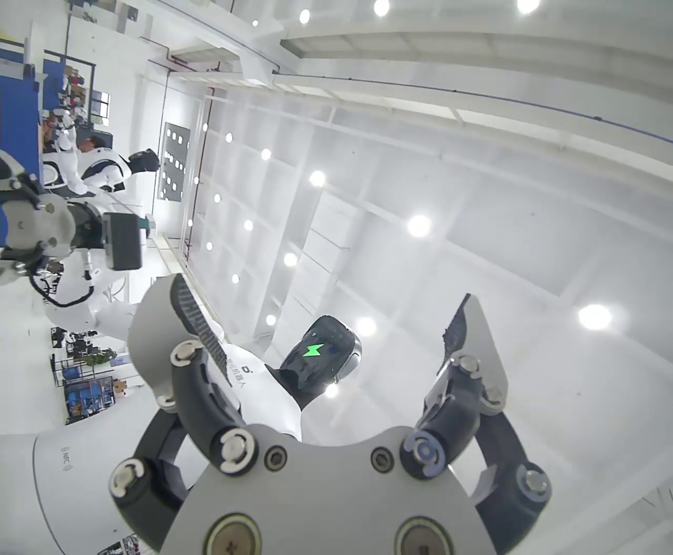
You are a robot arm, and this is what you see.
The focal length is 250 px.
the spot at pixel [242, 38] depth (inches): 263
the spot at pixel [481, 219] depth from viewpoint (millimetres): 6669
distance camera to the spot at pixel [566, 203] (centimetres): 545
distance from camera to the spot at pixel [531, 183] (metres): 5.75
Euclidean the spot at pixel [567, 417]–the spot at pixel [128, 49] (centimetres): 1929
